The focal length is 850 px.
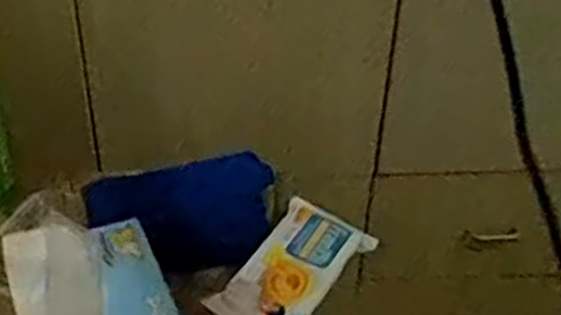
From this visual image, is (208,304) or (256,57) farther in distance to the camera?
(256,57)

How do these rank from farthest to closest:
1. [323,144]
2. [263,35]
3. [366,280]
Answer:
1. [366,280]
2. [323,144]
3. [263,35]

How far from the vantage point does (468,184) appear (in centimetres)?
113.9

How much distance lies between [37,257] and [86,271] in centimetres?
3.8

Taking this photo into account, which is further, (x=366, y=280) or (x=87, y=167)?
(x=366, y=280)

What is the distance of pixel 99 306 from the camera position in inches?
22.52

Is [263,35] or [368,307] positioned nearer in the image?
[263,35]

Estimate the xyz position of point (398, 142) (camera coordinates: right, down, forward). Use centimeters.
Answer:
(15.0, -1.9, 111.1)

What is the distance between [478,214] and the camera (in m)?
1.175

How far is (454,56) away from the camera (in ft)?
3.253

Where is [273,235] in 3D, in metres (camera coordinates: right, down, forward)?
(-0.006, 0.063, 0.690)

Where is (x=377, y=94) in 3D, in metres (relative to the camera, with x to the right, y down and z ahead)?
(0.118, -0.076, 1.058)

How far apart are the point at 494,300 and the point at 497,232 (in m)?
0.137

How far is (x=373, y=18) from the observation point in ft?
3.204

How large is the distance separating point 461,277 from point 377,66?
0.389 metres

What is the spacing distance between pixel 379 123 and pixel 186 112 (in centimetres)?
24.8

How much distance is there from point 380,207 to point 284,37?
29.9 cm

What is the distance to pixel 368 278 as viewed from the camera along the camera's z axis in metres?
1.263

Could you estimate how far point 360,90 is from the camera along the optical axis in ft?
3.479

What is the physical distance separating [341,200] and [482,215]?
0.620ft

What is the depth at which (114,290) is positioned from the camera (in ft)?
1.928

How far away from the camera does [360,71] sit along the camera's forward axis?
1.039 m

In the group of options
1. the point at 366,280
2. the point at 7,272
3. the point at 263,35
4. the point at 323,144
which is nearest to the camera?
the point at 7,272
